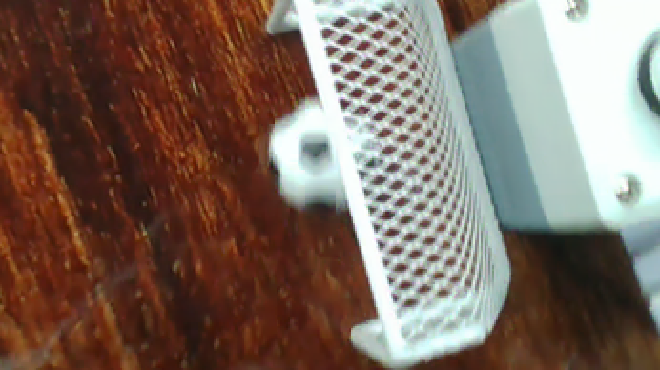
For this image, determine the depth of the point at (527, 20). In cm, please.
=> about 24.3 centimeters
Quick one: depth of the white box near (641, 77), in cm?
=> about 23.4 centimeters
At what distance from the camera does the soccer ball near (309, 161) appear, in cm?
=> about 29.2 centimeters
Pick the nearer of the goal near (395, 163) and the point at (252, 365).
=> the goal near (395, 163)
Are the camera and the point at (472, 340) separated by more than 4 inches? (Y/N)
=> Y
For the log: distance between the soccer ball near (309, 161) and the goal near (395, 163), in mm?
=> about 55 millimeters
